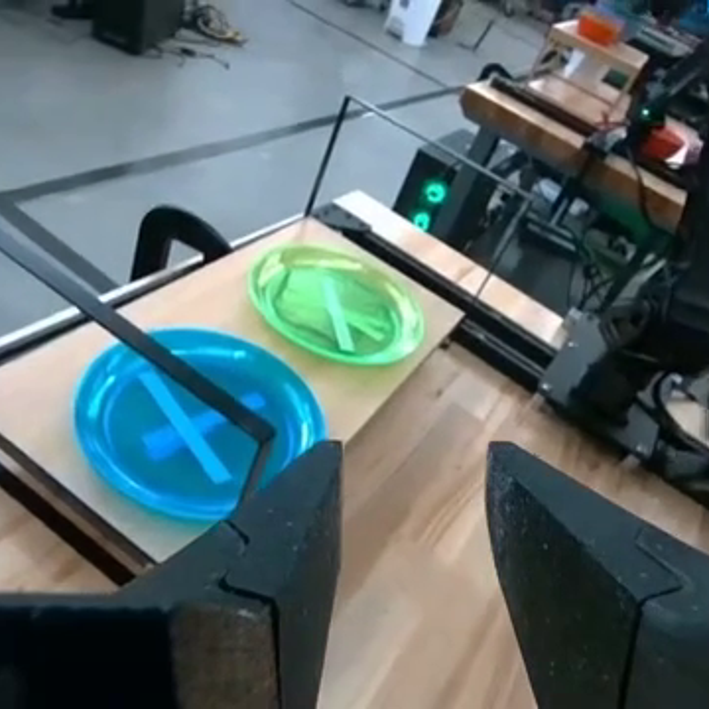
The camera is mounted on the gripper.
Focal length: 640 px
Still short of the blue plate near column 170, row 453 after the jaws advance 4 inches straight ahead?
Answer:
Yes.
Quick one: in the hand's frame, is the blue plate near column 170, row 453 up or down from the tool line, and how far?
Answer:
Down 5.2 inches.
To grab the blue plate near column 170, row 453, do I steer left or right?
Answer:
Left.
